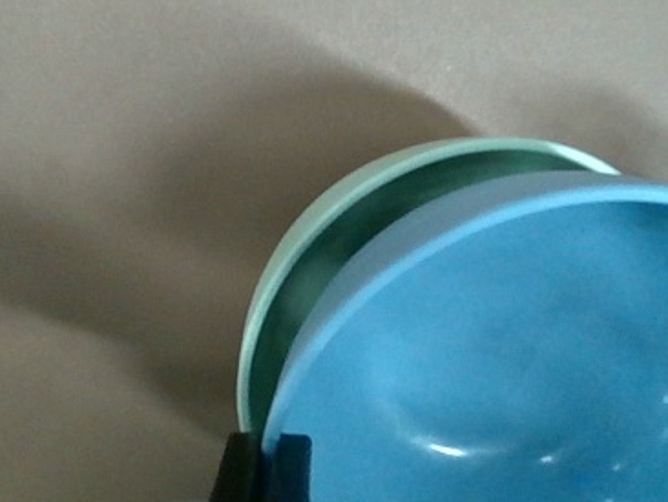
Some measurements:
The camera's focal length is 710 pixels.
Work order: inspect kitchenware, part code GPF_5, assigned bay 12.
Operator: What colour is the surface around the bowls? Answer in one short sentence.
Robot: The surface is greyish brown.
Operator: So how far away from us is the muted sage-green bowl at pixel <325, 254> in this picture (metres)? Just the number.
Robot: 0.204
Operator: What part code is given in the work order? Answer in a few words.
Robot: Part code GPF_5
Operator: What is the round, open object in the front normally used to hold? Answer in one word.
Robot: Food
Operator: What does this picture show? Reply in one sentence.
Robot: A blue bowl sits inside a pale green bowl on a plain greyish-brown surface, with dark gripper fingers at the rim at the bottom of the view.
